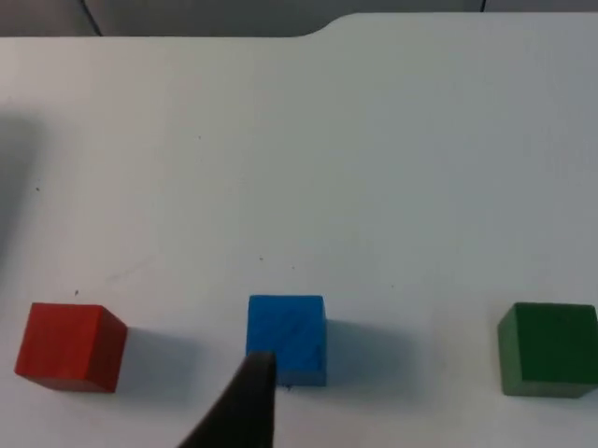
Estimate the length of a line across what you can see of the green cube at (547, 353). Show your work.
Real size ≈ 6.2 cm
Endpoints: (547, 303), (547, 397)
Size in the image = 397 − 303 = 94 px
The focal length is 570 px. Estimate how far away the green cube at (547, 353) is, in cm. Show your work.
Distance = focal length × real size ÷ size in the image = 570 × 6.2 ÷ 94 = 37.6 cm
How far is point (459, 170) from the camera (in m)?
0.47
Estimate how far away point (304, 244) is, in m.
0.45
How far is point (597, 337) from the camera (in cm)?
34.8
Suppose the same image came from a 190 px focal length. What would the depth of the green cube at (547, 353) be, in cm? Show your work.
Distance = focal length × real size ÷ size in the image = 190 × 6.2 ÷ 94 = 12.5 cm
